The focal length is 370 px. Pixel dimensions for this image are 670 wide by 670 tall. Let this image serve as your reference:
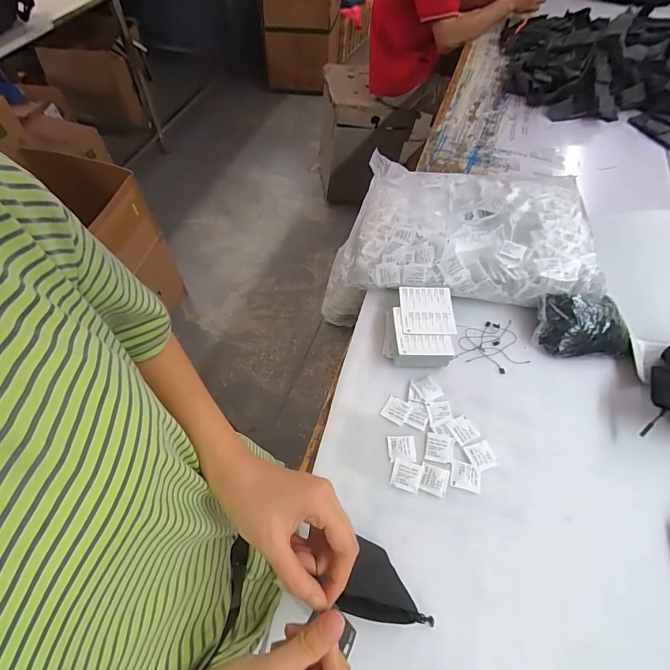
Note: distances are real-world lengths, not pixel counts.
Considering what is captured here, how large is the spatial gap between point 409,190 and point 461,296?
247mm

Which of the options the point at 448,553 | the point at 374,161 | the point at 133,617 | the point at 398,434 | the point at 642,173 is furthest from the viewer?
the point at 642,173

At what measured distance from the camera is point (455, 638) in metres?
0.450

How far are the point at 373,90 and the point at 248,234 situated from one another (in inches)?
36.60

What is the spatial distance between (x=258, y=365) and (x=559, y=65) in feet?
4.615

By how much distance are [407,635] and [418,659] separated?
0.080 ft

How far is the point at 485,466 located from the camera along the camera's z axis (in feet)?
1.858

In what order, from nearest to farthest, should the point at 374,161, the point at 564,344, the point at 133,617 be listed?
the point at 133,617 → the point at 564,344 → the point at 374,161

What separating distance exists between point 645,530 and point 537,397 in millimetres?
215

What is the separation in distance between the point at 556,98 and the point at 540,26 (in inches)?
23.03

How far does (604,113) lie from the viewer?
120.9 cm

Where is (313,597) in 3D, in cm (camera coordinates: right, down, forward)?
(-1.6, 17.9, 24.5)

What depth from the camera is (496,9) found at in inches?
56.44

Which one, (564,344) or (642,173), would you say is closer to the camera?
(564,344)

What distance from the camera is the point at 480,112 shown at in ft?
3.883

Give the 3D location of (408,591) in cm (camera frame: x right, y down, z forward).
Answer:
(8.9, 31.9, 45.6)

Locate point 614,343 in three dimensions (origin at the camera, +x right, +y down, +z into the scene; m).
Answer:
(0.471, 0.017, 0.673)

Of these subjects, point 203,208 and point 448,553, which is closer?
point 448,553

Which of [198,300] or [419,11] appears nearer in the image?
[419,11]

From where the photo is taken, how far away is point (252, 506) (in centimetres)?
24.9

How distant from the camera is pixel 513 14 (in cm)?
144.9

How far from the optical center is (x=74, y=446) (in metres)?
0.170

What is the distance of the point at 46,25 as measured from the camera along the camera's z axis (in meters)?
1.403
